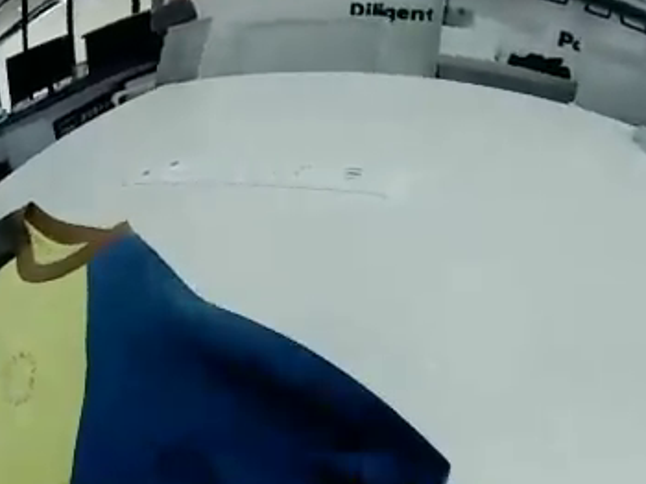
the blue sleeve at column 227, row 449 observed depth	5.3in.
the point at column 124, row 407 observed depth	6.0in.
the point at column 580, row 200 observed depth	11.9in.
the point at column 233, row 460 observed depth	5.1in.
the point at column 163, row 285 observed depth	8.8in.
the point at column 287, row 374 observed depth	6.0in.
farther-by the point at column 521, row 21 vs the point at column 630, row 338	67.5in.
